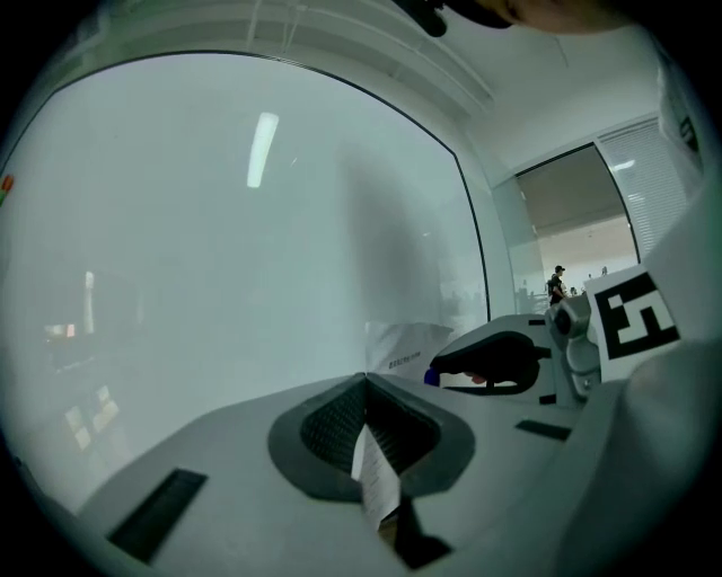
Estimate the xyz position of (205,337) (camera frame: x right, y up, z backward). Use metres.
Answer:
(-0.122, -0.038, -0.103)

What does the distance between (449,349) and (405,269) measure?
0.382ft

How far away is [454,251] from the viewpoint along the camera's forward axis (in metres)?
0.307

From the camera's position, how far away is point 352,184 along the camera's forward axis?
192mm

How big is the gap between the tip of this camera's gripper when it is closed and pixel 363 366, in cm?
7.6

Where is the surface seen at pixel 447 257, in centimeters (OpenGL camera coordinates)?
(15.6, 5.7, -29.0)

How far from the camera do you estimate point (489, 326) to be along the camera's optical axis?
14.6 centimetres

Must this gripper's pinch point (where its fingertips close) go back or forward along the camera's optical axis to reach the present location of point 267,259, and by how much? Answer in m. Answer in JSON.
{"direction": "forward", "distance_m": 0.026}

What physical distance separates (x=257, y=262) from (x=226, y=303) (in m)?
0.043

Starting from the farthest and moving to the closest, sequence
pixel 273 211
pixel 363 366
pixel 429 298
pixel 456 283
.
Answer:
1. pixel 456 283
2. pixel 429 298
3. pixel 363 366
4. pixel 273 211

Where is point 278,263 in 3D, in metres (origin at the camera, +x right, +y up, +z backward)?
(-0.074, 0.022, -0.141)

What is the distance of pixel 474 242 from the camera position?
0.374 m

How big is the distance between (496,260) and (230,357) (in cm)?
70.0

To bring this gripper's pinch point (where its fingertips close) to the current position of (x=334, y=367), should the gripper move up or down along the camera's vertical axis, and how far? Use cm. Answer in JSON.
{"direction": "down", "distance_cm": 2.6}

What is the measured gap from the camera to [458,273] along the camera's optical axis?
30.8 centimetres

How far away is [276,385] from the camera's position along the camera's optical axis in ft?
0.421

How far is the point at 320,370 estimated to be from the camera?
5.98 inches

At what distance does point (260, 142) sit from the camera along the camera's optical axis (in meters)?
0.133

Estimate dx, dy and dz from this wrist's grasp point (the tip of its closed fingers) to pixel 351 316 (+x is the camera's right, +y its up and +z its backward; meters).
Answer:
(-0.019, 0.024, -0.066)

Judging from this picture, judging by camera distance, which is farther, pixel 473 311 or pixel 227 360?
pixel 473 311

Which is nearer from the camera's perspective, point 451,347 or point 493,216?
point 451,347

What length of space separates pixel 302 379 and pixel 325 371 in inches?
0.90

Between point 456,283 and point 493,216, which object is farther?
point 493,216

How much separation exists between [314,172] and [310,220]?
0.202 feet

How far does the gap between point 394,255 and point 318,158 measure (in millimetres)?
153

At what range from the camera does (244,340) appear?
4.70 inches

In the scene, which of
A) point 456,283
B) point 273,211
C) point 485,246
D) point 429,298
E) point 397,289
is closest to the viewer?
point 273,211
